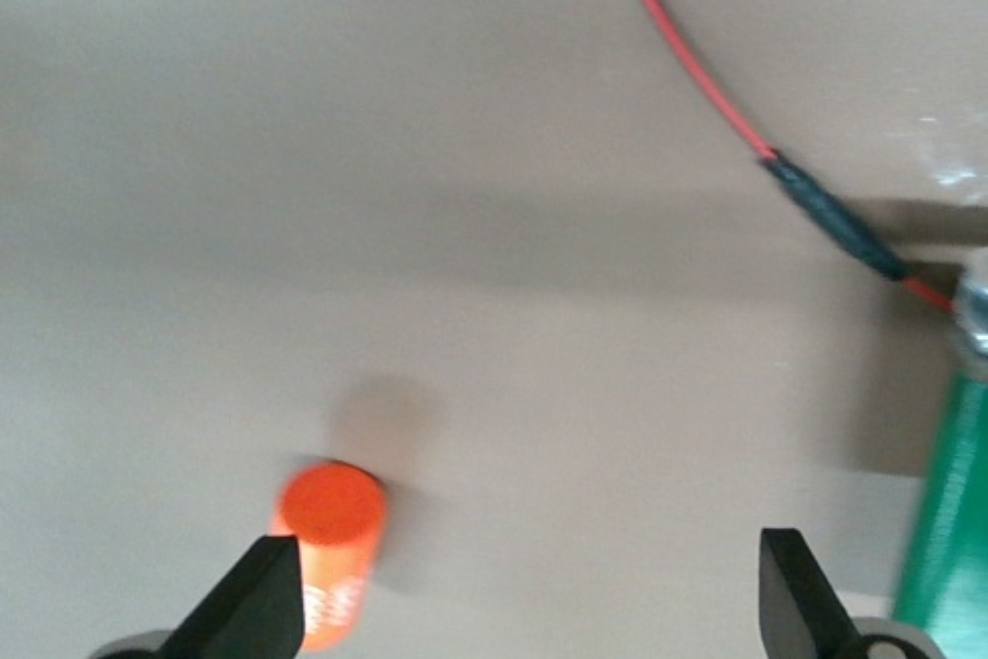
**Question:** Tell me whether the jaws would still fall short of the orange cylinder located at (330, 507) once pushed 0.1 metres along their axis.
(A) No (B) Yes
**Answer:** B

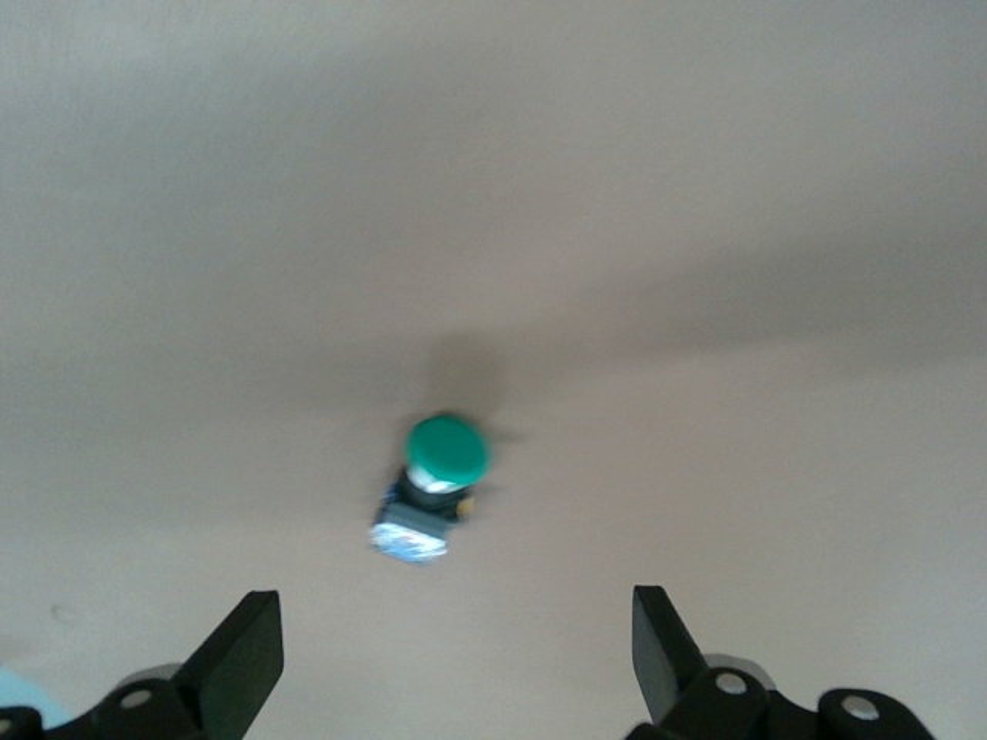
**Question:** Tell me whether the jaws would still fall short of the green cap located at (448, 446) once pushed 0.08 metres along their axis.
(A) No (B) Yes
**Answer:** B

